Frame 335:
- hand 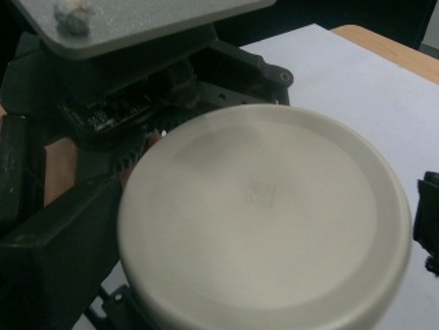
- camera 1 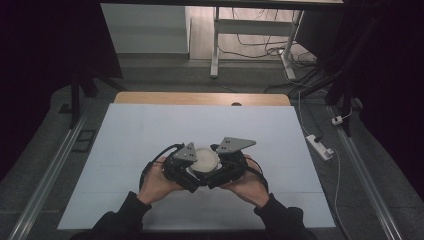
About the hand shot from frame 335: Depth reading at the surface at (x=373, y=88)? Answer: Its depth is about 38.5 cm.
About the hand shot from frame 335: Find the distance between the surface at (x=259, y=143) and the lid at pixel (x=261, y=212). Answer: 2.3 cm
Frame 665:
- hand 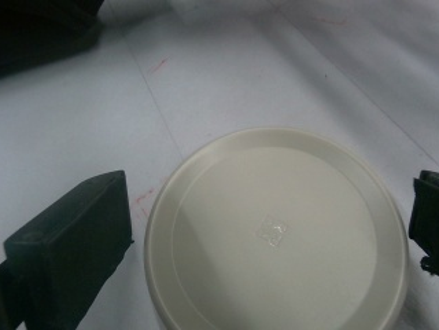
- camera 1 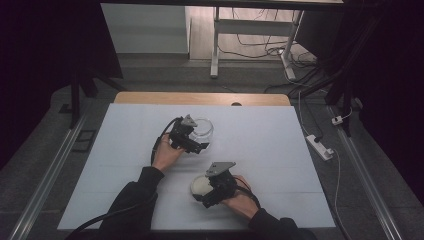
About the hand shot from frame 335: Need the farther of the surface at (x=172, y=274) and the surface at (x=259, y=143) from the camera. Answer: That's the surface at (x=259, y=143).
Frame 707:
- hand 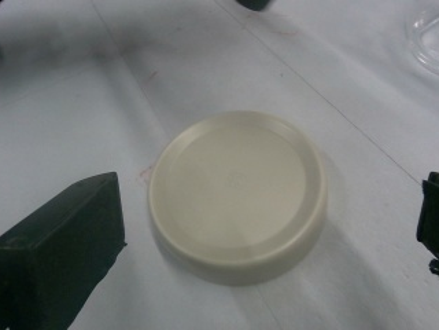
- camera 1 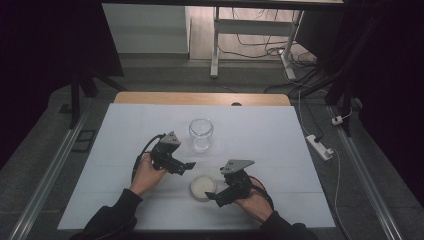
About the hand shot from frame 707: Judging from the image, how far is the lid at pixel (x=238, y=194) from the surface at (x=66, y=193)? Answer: Just about 7.0 cm.
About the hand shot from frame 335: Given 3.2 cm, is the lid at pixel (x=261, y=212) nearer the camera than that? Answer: No.
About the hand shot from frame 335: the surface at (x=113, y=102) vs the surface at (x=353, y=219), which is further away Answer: It would be the surface at (x=113, y=102).
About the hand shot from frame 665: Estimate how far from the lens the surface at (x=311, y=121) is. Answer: The surface at (x=311, y=121) sits about 13.5 cm away.
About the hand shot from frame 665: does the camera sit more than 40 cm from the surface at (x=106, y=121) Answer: No.
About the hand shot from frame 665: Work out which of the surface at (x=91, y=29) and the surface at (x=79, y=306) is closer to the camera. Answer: Pretty sure it's the surface at (x=79, y=306).
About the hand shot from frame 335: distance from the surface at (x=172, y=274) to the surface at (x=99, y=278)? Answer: 2.2 cm or so.
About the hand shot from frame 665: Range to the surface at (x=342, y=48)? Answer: Around 15.7 cm.
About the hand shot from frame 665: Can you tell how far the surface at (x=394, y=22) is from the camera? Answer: About 16.3 cm.
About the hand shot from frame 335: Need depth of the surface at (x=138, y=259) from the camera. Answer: Roughly 6.9 cm.
